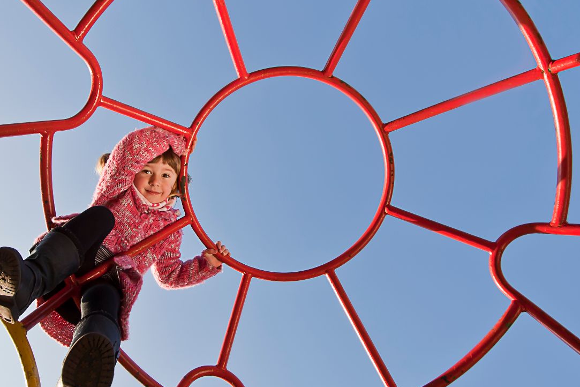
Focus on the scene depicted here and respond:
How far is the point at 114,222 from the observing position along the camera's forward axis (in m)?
3.06

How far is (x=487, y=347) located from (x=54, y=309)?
2.32 m

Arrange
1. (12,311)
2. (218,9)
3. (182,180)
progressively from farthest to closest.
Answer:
1. (182,180)
2. (218,9)
3. (12,311)

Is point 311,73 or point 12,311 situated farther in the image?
point 311,73

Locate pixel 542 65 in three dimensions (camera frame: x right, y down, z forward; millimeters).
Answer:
(1168, -599, 2827)

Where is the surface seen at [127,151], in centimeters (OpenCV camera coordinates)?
(-94, -24, 331)

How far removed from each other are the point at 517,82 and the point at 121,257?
7.28 ft

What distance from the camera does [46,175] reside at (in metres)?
3.41

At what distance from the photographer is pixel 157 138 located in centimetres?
340

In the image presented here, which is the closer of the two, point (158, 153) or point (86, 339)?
point (86, 339)

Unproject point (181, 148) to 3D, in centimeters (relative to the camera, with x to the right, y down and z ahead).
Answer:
(-66, -28, 353)

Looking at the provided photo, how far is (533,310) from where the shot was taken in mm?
3234

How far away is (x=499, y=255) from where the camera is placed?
3289 millimetres

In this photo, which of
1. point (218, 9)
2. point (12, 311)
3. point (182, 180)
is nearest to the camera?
point (12, 311)

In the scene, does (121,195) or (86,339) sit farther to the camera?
(121,195)

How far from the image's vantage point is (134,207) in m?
3.33

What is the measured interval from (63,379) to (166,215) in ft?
4.64

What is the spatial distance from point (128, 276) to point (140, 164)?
64 cm

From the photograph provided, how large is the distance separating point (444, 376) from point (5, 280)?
7.97ft

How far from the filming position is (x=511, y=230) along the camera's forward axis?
3.30 m

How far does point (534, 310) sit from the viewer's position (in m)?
3.23

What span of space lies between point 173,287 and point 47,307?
1.08m

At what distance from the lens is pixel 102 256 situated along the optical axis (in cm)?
318
